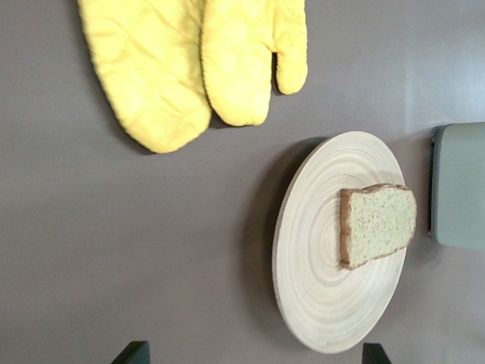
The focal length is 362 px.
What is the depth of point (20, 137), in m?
0.251
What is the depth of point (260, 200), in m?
0.417
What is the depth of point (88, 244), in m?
0.291
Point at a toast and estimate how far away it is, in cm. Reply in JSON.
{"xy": [378, 224], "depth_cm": 52.8}
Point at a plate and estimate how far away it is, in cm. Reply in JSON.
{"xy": [322, 279], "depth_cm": 49.7}
